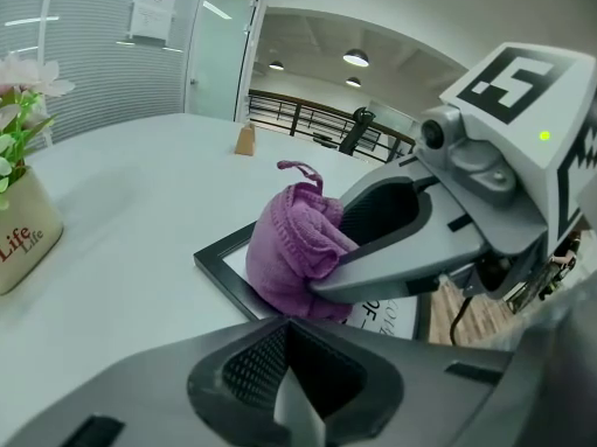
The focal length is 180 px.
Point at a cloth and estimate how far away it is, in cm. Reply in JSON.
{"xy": [290, 255], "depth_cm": 9.8}
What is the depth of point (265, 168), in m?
0.350
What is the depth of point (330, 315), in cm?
11.5
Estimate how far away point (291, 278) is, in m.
0.105
